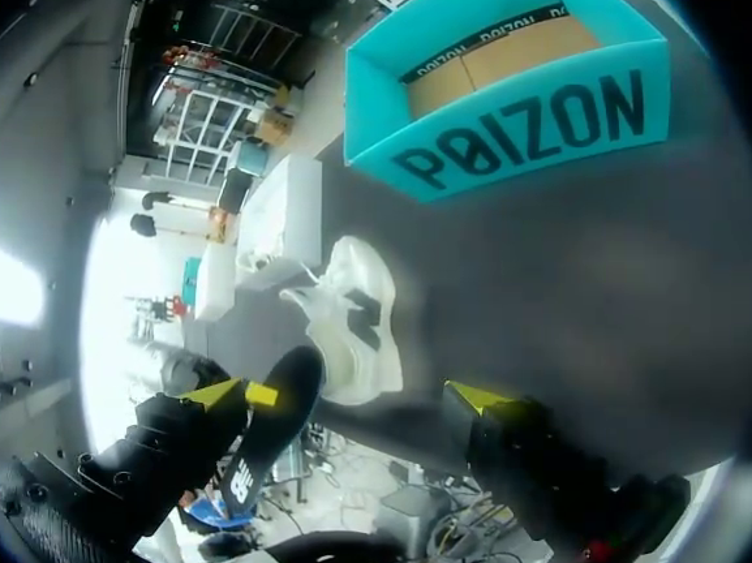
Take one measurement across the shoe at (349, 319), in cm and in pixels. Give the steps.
Actual size ≈ 22.5 cm
Edge pixels: (328, 266), (380, 393)
Apparent size = sqrt((380 - 328)^2 + (393 - 266)^2) = 137 px
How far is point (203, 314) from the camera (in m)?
1.28
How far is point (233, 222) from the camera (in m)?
4.06
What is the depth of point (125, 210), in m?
3.44
